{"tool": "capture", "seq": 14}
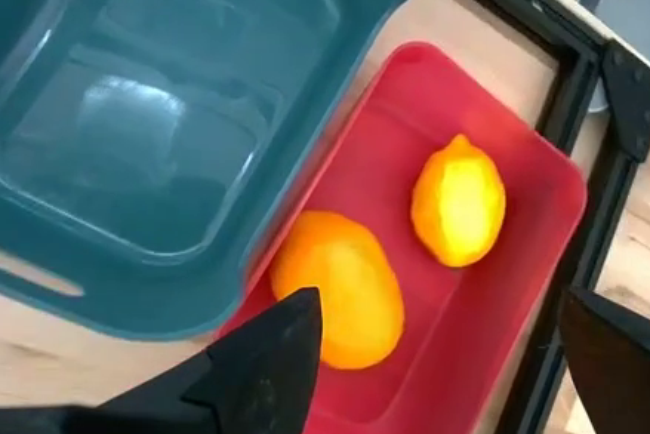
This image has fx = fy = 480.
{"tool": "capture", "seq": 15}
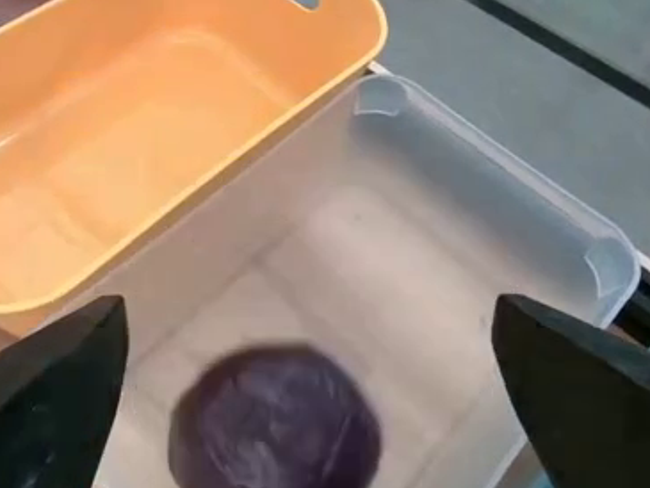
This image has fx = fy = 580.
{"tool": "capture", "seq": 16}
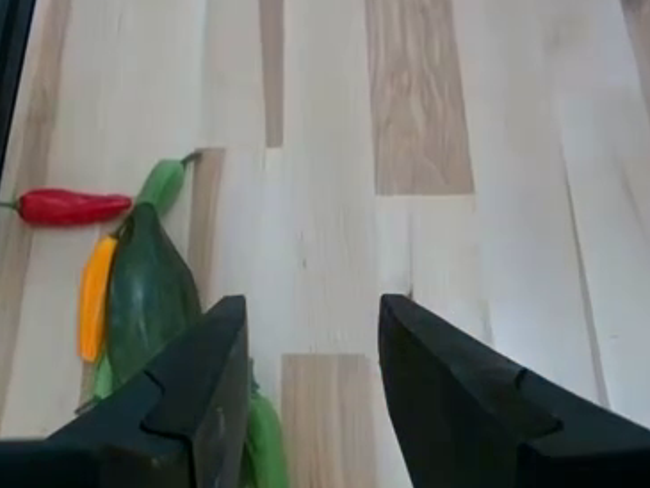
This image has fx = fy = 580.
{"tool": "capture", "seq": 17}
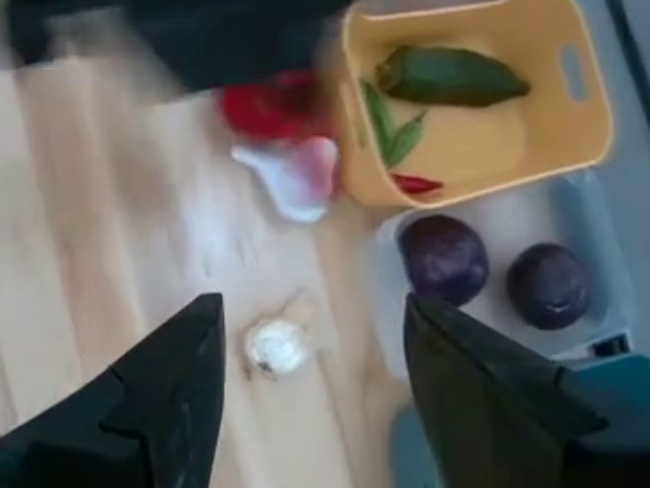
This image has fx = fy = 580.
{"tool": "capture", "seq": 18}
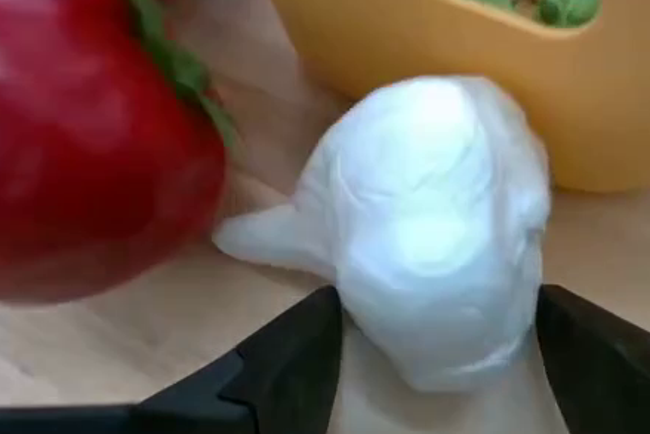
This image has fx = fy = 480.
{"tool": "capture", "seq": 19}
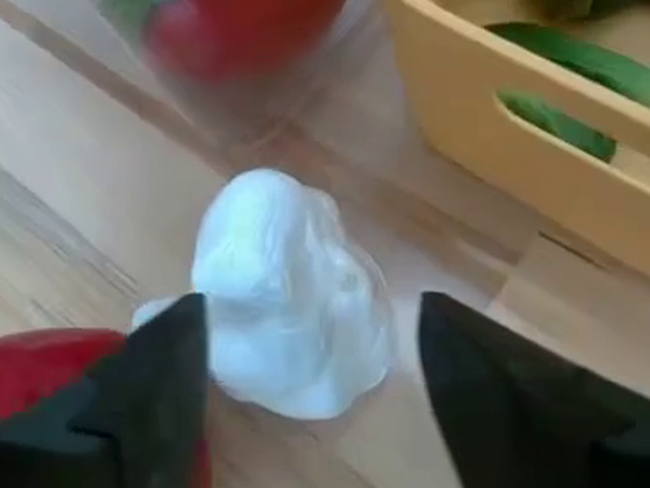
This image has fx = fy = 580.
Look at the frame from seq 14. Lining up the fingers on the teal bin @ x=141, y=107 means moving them 13.3 cm to the left and 2.9 cm up.
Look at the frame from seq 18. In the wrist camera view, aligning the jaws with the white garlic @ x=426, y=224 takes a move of 0.5 cm to the left and 2.8 cm up.
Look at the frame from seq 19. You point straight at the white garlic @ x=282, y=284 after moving 0.7 cm to the left and 0.3 cm up.
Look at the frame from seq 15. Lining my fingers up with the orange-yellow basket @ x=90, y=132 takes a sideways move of 9.8 cm to the left.
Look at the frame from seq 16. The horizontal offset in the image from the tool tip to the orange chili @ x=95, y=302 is 8.1 cm to the left.
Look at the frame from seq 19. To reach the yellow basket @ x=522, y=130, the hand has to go right.
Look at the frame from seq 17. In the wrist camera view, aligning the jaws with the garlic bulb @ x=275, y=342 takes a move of 0.3 cm to the left and 14.4 cm down.
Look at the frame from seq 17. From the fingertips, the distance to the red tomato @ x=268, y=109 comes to 27.4 cm.
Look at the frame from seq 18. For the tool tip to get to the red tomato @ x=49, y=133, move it 5.6 cm to the left, 4.5 cm up and 3.3 cm back.
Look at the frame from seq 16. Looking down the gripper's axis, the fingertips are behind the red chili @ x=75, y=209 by 15.9 cm.
